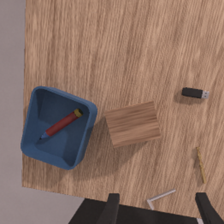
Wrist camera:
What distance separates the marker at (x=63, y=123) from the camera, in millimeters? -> 334 mm
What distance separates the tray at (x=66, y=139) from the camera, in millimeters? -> 351 mm
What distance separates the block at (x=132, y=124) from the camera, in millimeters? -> 271 mm
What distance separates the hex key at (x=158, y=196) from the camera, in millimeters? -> 317 mm
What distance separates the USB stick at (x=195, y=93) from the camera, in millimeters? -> 288 mm
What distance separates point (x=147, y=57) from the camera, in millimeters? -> 311 mm
